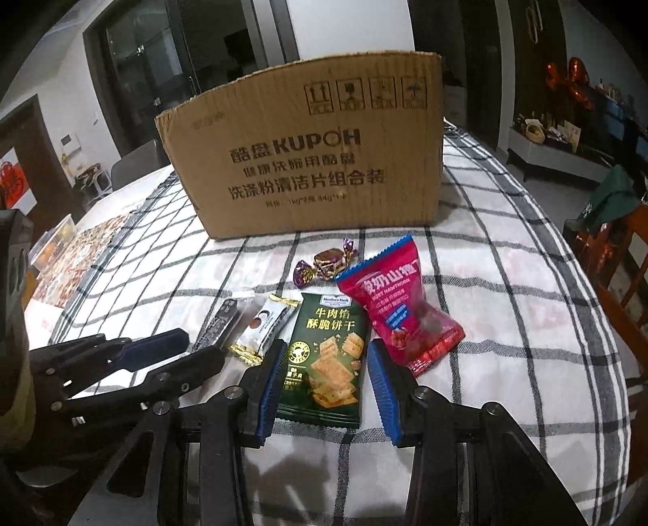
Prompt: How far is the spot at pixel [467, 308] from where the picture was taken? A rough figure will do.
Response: Somewhere near 15 centimeters.

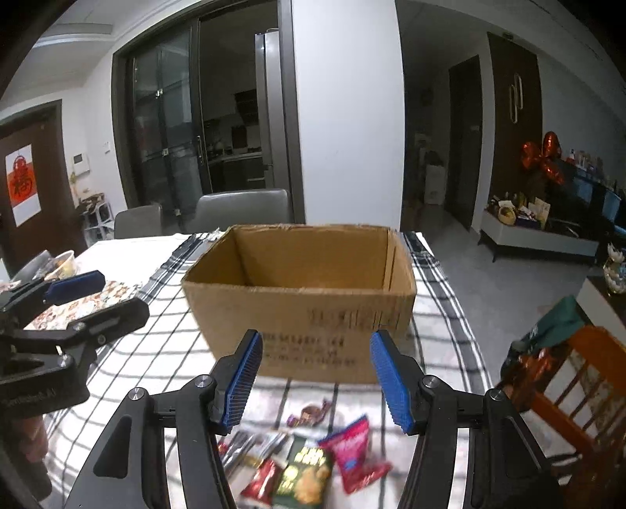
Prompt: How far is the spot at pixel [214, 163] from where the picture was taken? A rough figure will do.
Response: Somewhere near 305 centimeters.

